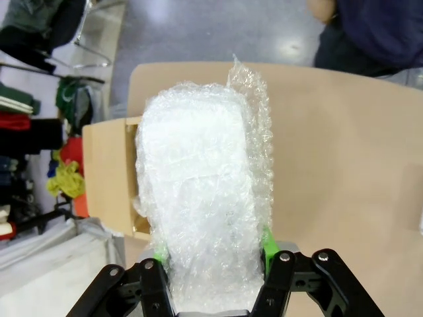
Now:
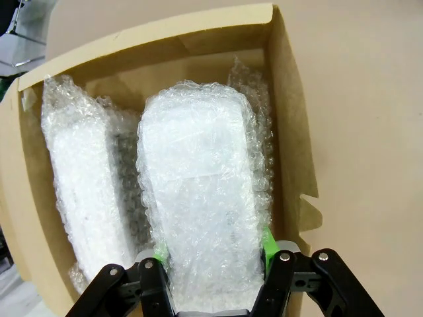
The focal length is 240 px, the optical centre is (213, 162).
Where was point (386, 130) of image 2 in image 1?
[284, 158]
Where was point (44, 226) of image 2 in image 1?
[127, 178]
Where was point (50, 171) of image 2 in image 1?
[134, 157]
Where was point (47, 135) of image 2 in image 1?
[137, 143]
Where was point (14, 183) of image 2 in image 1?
[114, 160]
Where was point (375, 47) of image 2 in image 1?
[284, 116]
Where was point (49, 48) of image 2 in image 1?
[130, 97]
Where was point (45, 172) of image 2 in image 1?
[132, 157]
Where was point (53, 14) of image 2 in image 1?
[132, 77]
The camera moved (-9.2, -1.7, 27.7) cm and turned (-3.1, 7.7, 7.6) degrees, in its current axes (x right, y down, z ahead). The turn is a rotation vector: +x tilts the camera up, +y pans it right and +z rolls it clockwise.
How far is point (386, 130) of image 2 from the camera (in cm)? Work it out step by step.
Same point in image 1: (284, 158)
Lens distortion: too large to triangulate
Depth by eye ≈ 18.4 cm
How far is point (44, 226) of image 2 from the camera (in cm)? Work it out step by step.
Same point in image 1: (127, 178)
Lens distortion: too large to triangulate
Depth by eye ≈ 15.0 cm
